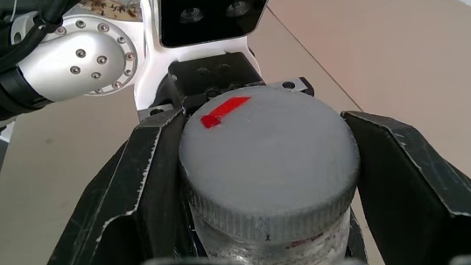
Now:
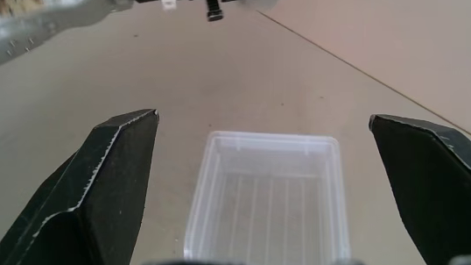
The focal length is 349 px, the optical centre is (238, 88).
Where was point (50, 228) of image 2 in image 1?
on the gripper
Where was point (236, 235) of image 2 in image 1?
out of view
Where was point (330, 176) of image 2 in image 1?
out of view
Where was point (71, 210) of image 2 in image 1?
on the gripper
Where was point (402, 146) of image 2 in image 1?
on the gripper
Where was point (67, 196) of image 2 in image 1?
on the gripper
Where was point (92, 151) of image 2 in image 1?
on the gripper
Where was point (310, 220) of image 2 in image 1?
out of view
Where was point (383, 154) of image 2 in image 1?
on the gripper
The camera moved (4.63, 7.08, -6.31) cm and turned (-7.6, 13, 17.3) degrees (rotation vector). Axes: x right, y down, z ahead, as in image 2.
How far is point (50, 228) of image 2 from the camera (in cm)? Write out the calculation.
Same point in image 1: it moves with the camera, so can't triangulate
Depth by eye ~ 5.6 cm
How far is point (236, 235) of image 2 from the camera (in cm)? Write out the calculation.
Same point in image 1: out of view, so can't triangulate
Depth by eye ~ 26.2 cm
